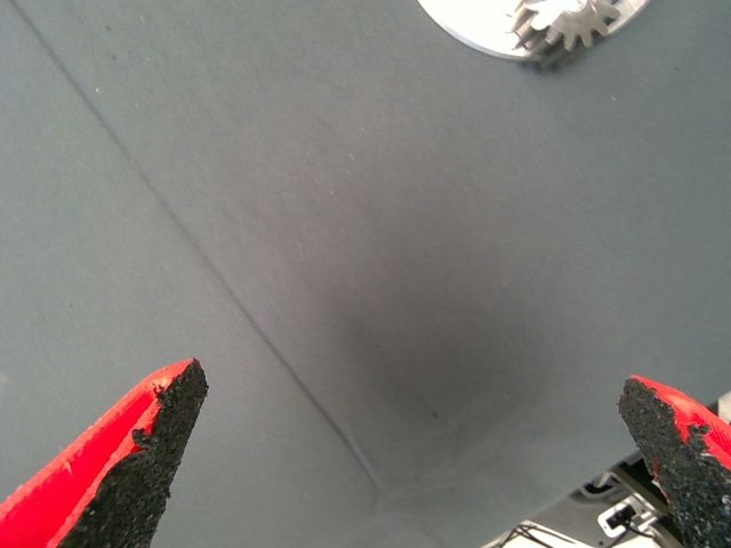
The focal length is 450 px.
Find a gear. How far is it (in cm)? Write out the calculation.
Pixel: (549, 27)
Opposite edges: (515, 32), (608, 32)
Apparent size = 608 - 515 = 93 px
Real size ≈ 4.2 cm
Distance = focal length * real size / apparent size = 450 * 4.2 / 93 = 20.3 cm
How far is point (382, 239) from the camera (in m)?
0.220
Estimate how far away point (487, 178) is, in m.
0.219
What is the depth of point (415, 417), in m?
0.233
